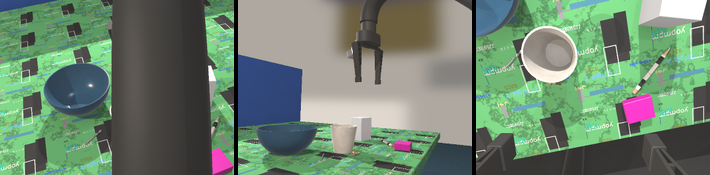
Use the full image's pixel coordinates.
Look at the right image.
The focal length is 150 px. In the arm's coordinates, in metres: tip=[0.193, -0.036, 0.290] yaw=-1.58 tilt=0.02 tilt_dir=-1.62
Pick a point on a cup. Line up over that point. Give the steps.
Cup: at (549, 54)
Where the gripper would land: (585, 80)
Error right in the picture: about -0.077 m
Error up in the picture: about 0.056 m
Picture right, in the arm's axes = (cos(yaw), sin(yaw)) = (cos(-1.58), sin(-1.58)) = (-0.009, -1.000)
Picture up, in the arm's axes = (-sin(yaw), cos(yaw)) = (1.000, -0.009)
Move = error right * picture right + error up * picture up = -0.077 * (-0.009, -1.000) + 0.056 * (1.000, -0.009) = (0.057, 0.076) m
Goal = tip + move = (0.193, -0.036) + (0.057, 0.076) = (0.250, 0.040) m
Distance to move = sqrt(0.057^2 + 0.076^2) = 0.095 m
Lined up before moving (within 0.02 m)? 0.095 >= 0.02, so no
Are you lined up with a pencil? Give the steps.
Pencil: at (650, 72)
Where the gripper would land: (585, 80)
Error right in the picture: about 0.140 m
Error up in the picture: about 0.020 m
Picture right, in the arm's axes = (cos(yaw), sin(yaw)) = (cos(-1.58), sin(-1.58)) = (-0.009, -1.000)
Picture up, in the arm's axes = (-sin(yaw), cos(yaw)) = (1.000, -0.009)
Move = error right * picture right + error up * picture up = 0.140 * (-0.009, -1.000) + 0.020 * (1.000, -0.009) = (0.019, -0.140) m
Goal = tip + move = (0.193, -0.036) + (0.019, -0.140) = (0.212, -0.176) m
Distance to move = sqrt(0.019^2 + (-0.140)^2) = 0.141 m
Lined up (within 0.02 m)? 0.141 >= 0.02, so no
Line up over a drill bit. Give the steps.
Drill bit: at (512, 59)
Where the gripper would land: (585, 80)
Error right in the picture: about -0.153 m
Error up in the picture: about 0.044 m
Picture right, in the arm's axes = (cos(yaw), sin(yaw)) = (cos(-1.58), sin(-1.58)) = (-0.009, -1.000)
Picture up, in the arm's axes = (-sin(yaw), cos(yaw)) = (1.000, -0.009)
Move = error right * picture right + error up * picture up = -0.153 * (-0.009, -1.000) + 0.044 * (1.000, -0.009) = (0.045, 0.153) m
Goal = tip + move = (0.193, -0.036) + (0.045, 0.153) = (0.238, 0.117) m
Distance to move = sqrt(0.045^2 + 0.153^2) = 0.159 m
Lined up before moving (within 0.02 m)? 0.159 >= 0.02, so no
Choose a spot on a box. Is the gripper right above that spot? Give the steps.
Box: at (639, 108)
Where the gripper would land: (585, 80)
Error right in the picture: about 0.119 m
Error up in the picture: about -0.060 m
Picture right, in the arm's axes = (cos(yaw), sin(yaw)) = (cos(-1.58), sin(-1.58)) = (-0.009, -1.000)
Picture up, in the arm's axes = (-sin(yaw), cos(yaw)) = (1.000, -0.009)
Move = error right * picture right + error up * picture up = 0.119 * (-0.009, -1.000) + (-0.060) * (1.000, -0.009) = (-0.061, -0.118) m
Goal = tip + move = (0.193, -0.036) + (-0.061, -0.118) = (0.132, -0.154) m
Distance to move = sqrt((-0.061)^2 + (-0.118)^2) = 0.133 m
Lined up (within 0.02 m)? 0.133 >= 0.02, so no
